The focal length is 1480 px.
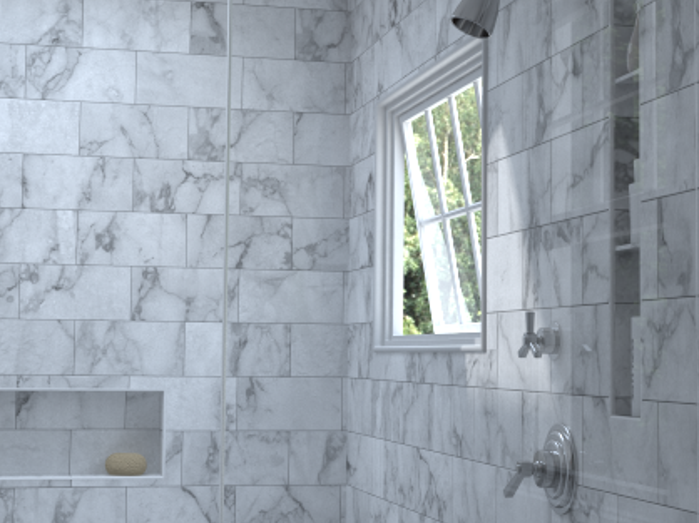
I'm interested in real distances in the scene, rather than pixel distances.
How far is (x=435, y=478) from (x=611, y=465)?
2.73 feet

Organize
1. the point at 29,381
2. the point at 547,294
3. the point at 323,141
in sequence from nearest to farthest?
the point at 547,294, the point at 29,381, the point at 323,141

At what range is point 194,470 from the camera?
618 centimetres

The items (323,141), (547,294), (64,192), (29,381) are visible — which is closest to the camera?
(547,294)

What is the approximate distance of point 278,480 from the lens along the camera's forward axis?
6.29 meters

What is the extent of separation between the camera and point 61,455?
6124 mm

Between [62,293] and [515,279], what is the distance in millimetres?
1974

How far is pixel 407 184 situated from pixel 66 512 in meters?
9.11

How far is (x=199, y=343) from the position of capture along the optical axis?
6.45 m

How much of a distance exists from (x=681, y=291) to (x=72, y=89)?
3.04 m

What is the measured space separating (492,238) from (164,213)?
5.24 ft

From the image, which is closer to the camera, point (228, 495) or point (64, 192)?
point (228, 495)

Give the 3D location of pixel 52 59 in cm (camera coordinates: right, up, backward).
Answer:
(-138, 94, -689)

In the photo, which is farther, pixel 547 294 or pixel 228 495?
pixel 228 495

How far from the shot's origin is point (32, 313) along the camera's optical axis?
629 centimetres

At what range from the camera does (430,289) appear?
659cm

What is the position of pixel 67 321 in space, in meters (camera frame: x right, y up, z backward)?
(-1.20, -0.26, -6.31)

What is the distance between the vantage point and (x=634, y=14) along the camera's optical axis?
6.11m

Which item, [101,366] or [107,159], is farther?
[107,159]

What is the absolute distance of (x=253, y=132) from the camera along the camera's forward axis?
702cm

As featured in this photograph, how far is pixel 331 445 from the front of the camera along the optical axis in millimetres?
6450

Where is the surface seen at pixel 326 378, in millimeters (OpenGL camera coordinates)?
(-100, -519, -6584)

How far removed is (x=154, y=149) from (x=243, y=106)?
512mm
